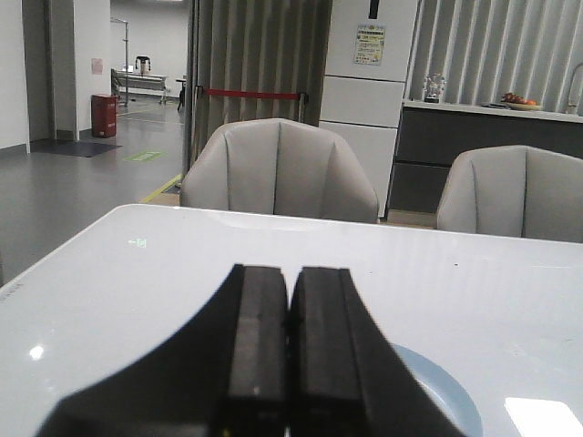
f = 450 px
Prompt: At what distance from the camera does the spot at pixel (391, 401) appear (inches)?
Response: 2.8 in

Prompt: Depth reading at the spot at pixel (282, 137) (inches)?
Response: 48.2 in

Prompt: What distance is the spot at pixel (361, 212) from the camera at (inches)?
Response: 44.1 in

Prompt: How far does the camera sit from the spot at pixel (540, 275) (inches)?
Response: 28.8 in

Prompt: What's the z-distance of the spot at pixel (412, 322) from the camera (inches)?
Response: 21.5 in

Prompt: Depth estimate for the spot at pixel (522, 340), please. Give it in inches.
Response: 20.8 in

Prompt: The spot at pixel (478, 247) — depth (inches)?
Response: 33.2 in

